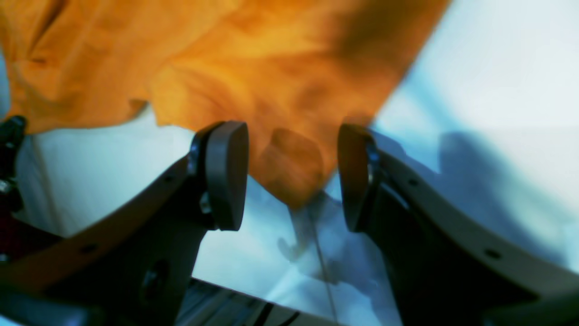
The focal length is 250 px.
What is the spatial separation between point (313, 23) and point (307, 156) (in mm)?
63

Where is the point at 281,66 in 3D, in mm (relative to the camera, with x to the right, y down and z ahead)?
(-5, -50, 128)

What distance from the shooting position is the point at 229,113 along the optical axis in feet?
0.451

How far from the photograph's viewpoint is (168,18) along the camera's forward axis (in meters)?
0.163

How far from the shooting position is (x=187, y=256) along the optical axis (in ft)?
0.262

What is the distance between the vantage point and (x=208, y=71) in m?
0.142

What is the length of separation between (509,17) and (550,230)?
0.076 metres

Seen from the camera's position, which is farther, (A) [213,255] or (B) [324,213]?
(A) [213,255]

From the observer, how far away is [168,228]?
2.75 inches

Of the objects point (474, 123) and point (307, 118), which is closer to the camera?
point (474, 123)

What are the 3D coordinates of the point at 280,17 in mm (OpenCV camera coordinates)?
(-5, -72, 122)

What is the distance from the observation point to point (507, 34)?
8.1cm

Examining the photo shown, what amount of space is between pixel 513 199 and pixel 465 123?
33 mm

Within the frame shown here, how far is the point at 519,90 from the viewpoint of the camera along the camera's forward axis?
0.084 m

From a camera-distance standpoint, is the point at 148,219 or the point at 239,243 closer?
the point at 148,219

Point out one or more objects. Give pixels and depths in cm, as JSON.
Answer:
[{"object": "t-shirt", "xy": [249, 59], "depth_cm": 13.6}]

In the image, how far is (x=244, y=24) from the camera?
134 millimetres
